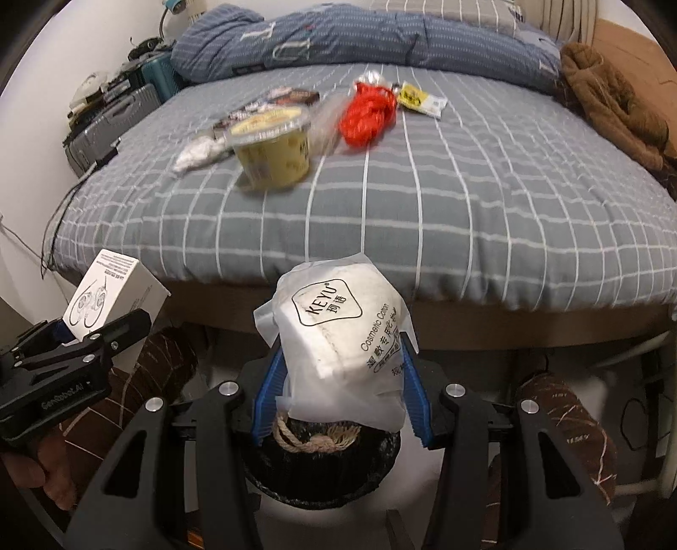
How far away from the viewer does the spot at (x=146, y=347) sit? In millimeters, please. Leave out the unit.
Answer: 401
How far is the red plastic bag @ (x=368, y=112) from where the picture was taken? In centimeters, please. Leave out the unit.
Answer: 26.4
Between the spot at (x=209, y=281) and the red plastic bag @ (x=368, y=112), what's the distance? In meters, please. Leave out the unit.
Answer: 0.266
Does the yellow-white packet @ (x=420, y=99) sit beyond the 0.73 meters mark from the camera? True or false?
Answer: False
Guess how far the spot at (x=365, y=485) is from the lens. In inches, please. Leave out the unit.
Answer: 11.6
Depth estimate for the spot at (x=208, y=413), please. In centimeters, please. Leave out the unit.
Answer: 6.1
